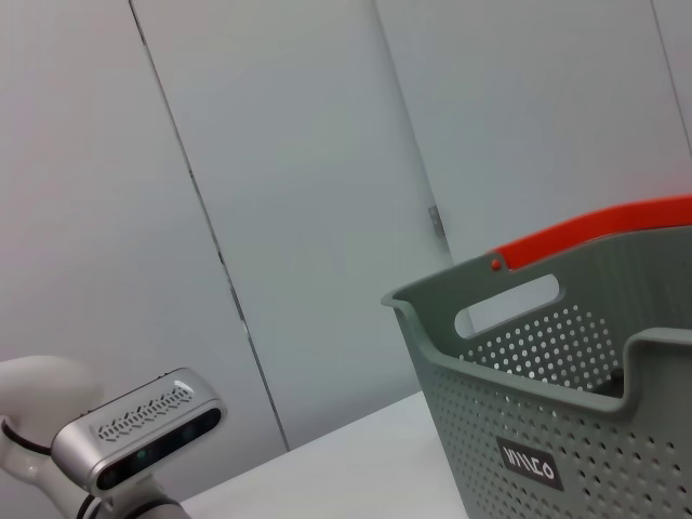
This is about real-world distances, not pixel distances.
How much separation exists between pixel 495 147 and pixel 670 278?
10.44 inches

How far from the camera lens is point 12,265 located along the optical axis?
0.81m

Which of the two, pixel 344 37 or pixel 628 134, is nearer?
pixel 628 134

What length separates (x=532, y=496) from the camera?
39.3 cm

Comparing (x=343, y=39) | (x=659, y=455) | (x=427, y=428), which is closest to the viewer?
(x=659, y=455)

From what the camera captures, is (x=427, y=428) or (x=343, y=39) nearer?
(x=427, y=428)

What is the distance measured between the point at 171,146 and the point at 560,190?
1.595 feet

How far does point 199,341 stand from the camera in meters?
0.86

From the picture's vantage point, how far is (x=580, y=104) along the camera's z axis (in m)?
0.63

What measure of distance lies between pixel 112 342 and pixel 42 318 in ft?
0.29

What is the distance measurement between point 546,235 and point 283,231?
396mm

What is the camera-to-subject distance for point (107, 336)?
840 mm

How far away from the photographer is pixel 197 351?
0.86 metres

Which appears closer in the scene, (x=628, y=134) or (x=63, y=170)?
(x=628, y=134)

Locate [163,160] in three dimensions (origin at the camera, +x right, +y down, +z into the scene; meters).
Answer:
(-0.244, -0.131, 0.849)

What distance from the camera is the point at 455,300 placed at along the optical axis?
1.843ft

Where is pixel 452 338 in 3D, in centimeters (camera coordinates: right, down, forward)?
(8.5, 6.6, 55.9)

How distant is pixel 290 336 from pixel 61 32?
48.0 cm

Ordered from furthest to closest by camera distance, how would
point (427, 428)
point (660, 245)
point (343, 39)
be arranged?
point (343, 39) → point (427, 428) → point (660, 245)

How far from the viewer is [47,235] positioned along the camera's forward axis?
82.1 cm

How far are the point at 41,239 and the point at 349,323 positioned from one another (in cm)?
40.8

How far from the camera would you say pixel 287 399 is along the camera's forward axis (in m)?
0.89

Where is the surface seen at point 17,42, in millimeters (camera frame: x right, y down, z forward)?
(-410, -269, 808)
